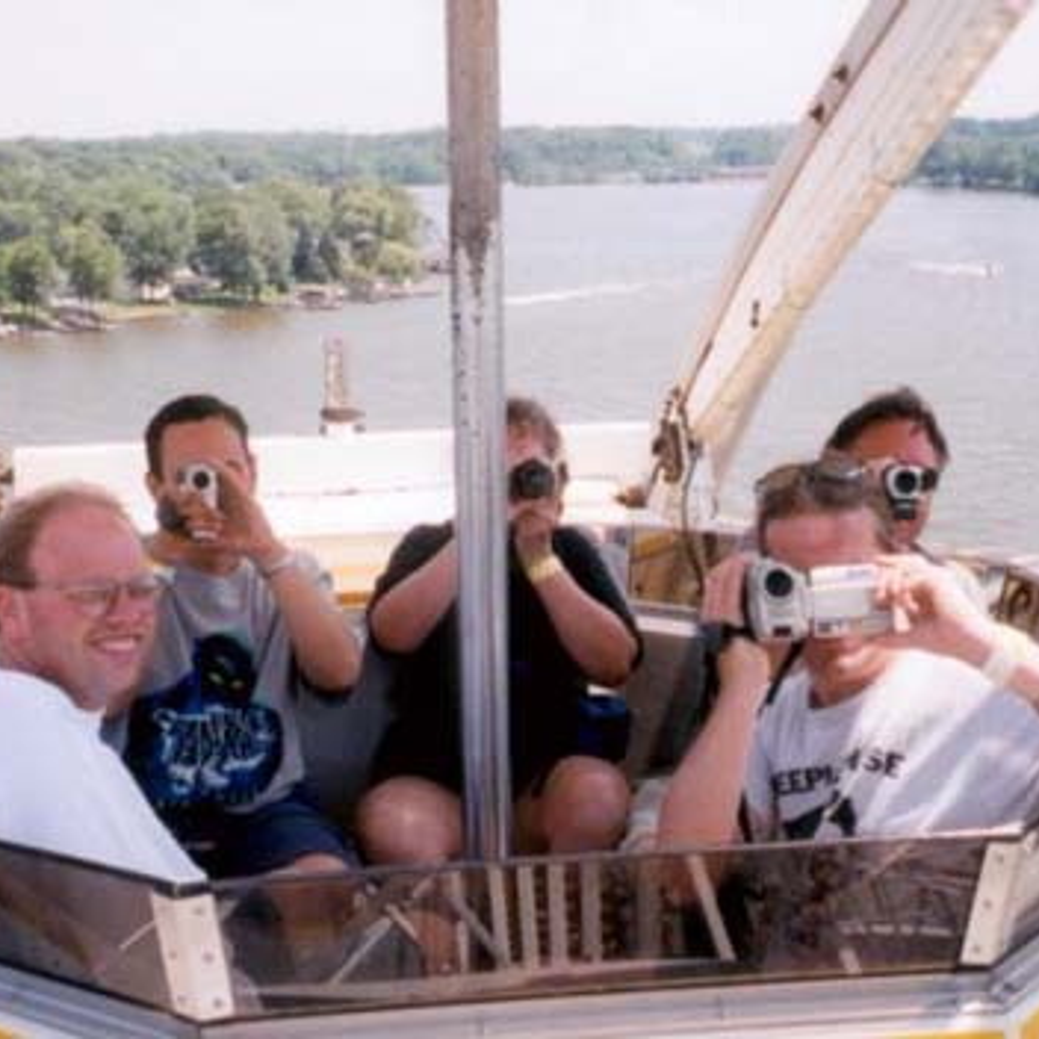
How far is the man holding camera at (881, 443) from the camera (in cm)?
322.7
